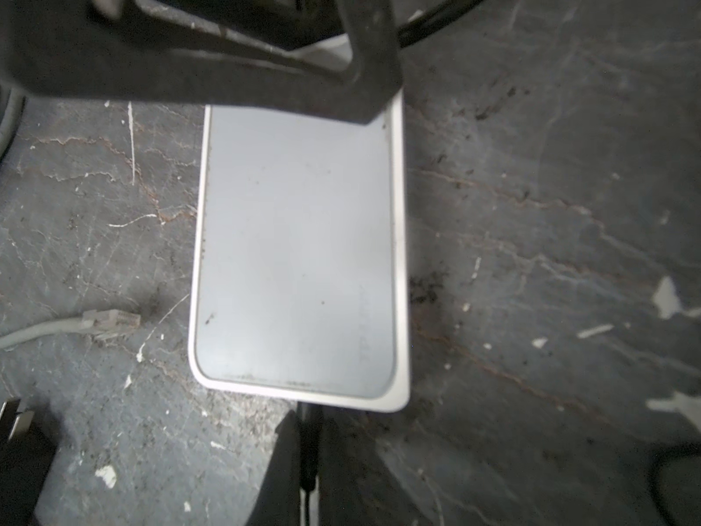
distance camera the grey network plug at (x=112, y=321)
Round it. approximately 10 cm
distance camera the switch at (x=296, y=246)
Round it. approximately 9 cm
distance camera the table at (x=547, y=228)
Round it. approximately 9 cm
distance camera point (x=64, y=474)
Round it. approximately 12 cm
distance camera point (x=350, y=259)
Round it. approximately 8 cm
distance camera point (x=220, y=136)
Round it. approximately 10 cm
